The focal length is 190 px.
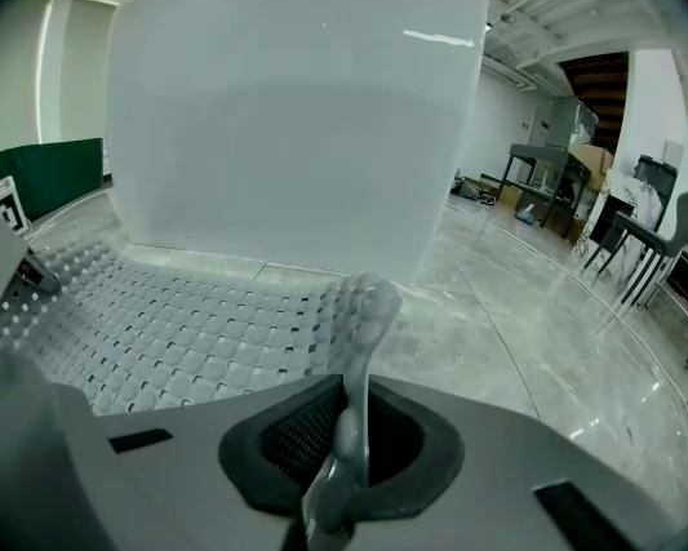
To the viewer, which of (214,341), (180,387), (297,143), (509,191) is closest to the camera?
(180,387)

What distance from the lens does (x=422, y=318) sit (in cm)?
26.4

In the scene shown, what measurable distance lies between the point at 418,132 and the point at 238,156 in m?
0.24

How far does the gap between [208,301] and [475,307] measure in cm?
42.2

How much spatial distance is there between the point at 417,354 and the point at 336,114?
305 millimetres

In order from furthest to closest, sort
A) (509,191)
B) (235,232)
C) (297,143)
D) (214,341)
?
(509,191)
(235,232)
(297,143)
(214,341)

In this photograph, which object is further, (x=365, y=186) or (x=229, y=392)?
(x=365, y=186)

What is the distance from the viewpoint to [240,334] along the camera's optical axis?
0.671 ft

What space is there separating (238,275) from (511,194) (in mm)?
3652

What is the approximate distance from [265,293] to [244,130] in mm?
228

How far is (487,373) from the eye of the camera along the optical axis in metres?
0.19

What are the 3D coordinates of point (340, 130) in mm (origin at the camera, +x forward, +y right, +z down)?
(208, -5, -178)

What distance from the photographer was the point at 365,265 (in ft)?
1.04

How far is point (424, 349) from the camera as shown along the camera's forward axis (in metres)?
0.22

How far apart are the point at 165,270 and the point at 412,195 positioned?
0.42 meters

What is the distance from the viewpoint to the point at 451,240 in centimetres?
55.1

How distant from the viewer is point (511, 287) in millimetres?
375

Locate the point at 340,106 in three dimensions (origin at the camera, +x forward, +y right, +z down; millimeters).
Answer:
(191, -5, -203)

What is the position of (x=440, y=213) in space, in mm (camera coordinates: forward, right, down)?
(261, 142, -91)

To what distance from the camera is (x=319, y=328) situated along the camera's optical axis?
213 millimetres

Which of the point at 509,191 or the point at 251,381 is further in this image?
the point at 509,191

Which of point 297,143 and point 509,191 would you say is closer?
point 297,143

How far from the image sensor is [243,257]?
1.077 feet
